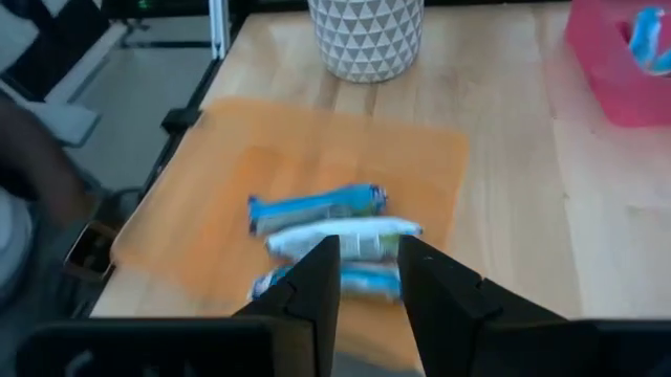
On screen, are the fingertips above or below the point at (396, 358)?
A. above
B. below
A
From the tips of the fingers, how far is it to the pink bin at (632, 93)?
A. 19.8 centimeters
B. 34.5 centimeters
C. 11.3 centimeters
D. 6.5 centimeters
B
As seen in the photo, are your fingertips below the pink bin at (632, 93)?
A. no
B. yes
B
